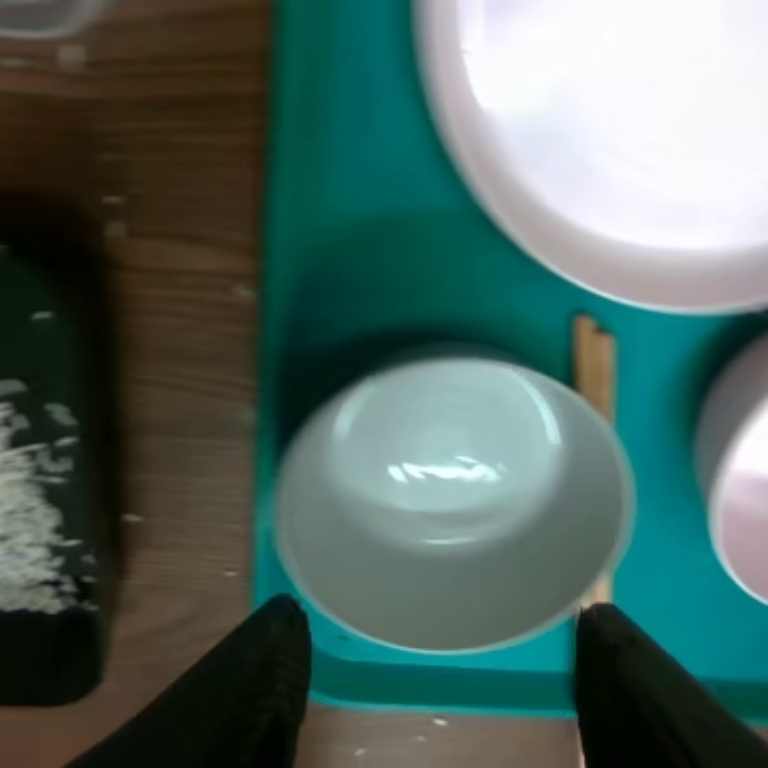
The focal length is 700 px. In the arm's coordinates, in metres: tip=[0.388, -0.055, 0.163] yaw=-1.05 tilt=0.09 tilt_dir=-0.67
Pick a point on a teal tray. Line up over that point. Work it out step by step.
Teal tray: pixel (393, 269)
Where the gripper would land: (406, 289)
Error right in the picture: about -0.004 m
Error up in the picture: about 0.008 m
Picture right, in the arm's axes = (cos(yaw), sin(yaw)) = (cos(-1.05), sin(-1.05)) = (0.498, -0.867)
Picture up, in the arm's axes = (-sin(yaw), cos(yaw)) = (0.867, 0.498)
Move = error right * picture right + error up * picture up = -0.004 * (0.498, -0.867) + 0.008 * (0.867, 0.498) = (0.005, 0.007) m
Target = tip + move = (0.388, -0.055) + (0.005, 0.007) = (0.393, -0.048) m
Length of the move = sqrt(0.005^2 + 0.007^2) = 0.009 m
Lined up before the move (within 0.02 m)? 0.009 < 0.02, so yes
